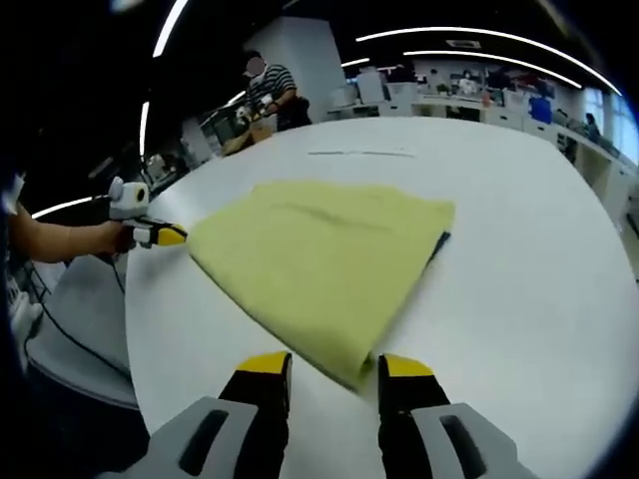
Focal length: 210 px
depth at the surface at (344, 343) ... 12.9 cm
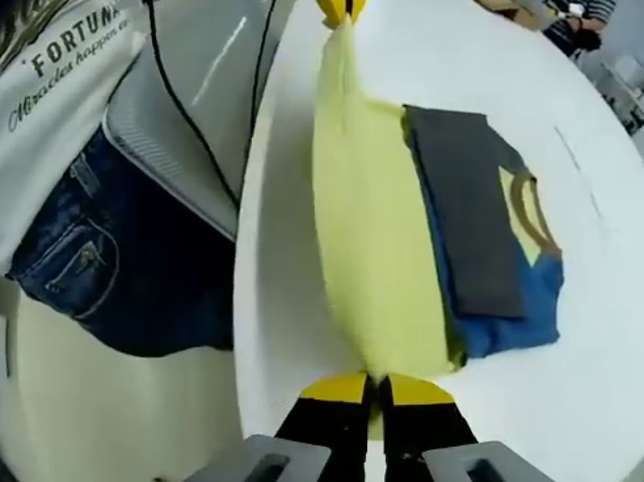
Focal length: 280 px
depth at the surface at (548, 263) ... 25.6 cm
